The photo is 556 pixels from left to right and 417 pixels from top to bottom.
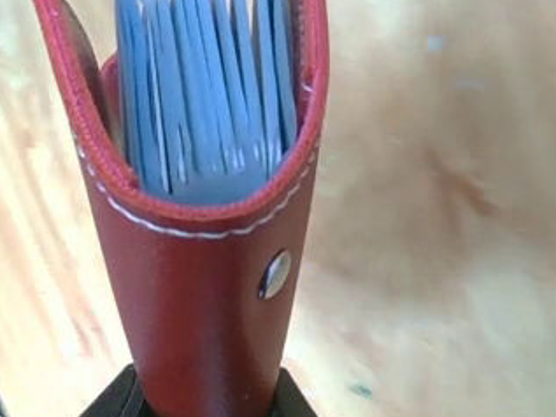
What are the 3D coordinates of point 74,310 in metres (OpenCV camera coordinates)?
(-0.073, 0.037, 0.264)

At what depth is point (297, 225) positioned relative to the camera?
8.6 cm

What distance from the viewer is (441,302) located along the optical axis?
205mm

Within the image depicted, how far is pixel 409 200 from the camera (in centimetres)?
20.2

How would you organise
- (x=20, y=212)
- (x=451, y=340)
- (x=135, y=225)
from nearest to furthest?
(x=135, y=225) < (x=451, y=340) < (x=20, y=212)

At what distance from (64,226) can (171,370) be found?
171 mm

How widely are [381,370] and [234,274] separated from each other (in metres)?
0.14

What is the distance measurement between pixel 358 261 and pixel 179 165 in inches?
5.20

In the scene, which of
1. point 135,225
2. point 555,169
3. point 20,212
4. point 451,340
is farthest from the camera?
point 20,212

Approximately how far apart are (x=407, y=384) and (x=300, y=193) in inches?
5.67

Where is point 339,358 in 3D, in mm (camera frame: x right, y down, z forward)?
(18, 45, 221)

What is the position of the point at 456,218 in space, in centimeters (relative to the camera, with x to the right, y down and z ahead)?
(4.6, 0.3, 19.8)

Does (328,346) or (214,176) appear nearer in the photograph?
(214,176)

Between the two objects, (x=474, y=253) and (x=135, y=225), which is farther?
(x=474, y=253)

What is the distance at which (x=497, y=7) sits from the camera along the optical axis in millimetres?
183

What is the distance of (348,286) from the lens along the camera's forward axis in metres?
0.21

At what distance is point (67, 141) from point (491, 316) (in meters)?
0.14

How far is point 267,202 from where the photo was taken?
0.258 ft

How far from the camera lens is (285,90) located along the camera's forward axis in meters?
0.09

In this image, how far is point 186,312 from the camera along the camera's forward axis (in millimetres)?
87

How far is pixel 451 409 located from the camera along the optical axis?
210 millimetres

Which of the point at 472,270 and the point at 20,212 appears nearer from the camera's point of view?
the point at 472,270

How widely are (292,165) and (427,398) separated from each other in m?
0.15
